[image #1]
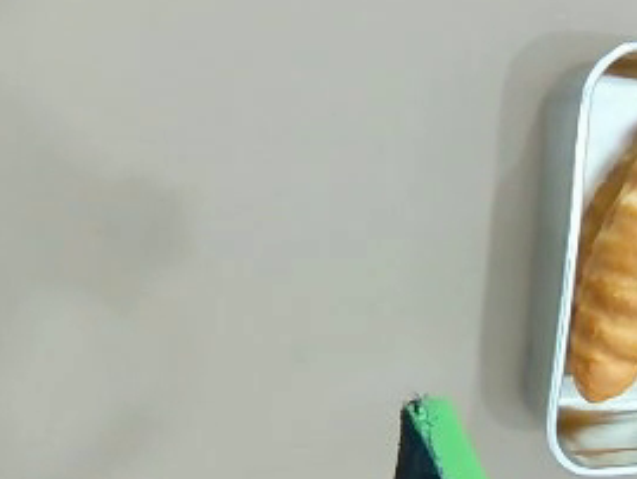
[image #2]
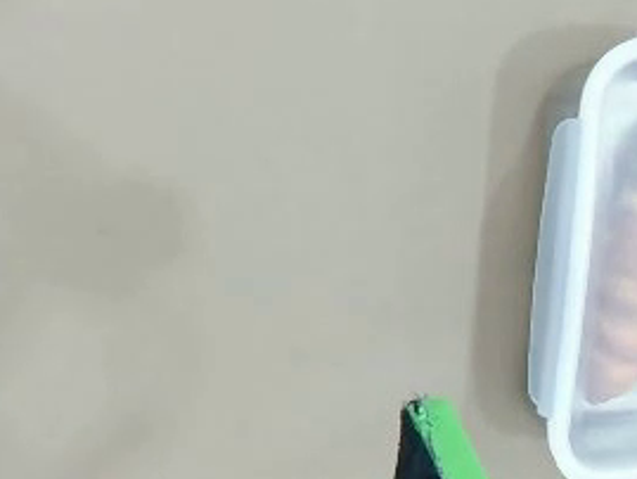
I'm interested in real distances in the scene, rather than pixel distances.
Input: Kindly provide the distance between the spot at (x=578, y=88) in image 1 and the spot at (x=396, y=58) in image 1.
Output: 8.4 cm
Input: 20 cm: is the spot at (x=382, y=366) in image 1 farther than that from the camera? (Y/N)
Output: Y
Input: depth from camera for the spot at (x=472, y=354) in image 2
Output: 39.9 cm
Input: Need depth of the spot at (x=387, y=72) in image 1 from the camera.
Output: 37.0 cm
